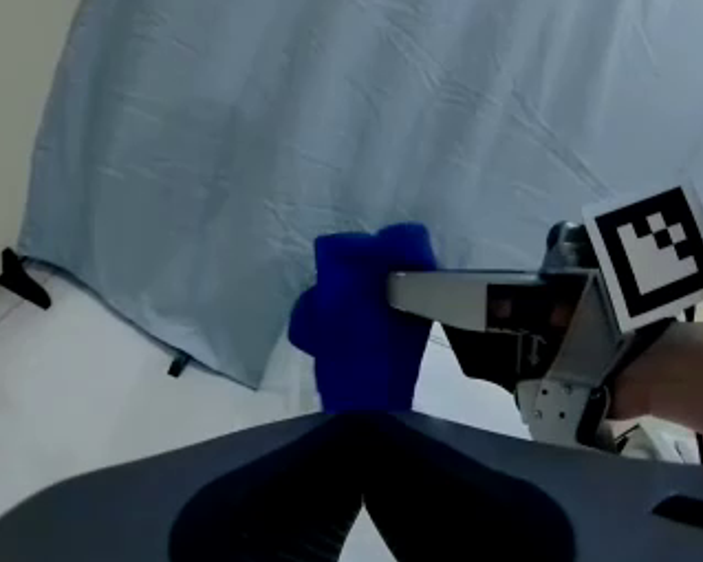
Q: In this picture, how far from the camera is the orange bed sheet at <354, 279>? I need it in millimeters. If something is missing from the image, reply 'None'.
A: None
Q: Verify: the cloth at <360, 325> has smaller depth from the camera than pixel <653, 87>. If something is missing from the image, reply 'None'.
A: yes
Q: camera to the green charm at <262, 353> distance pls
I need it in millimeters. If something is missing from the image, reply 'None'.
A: None
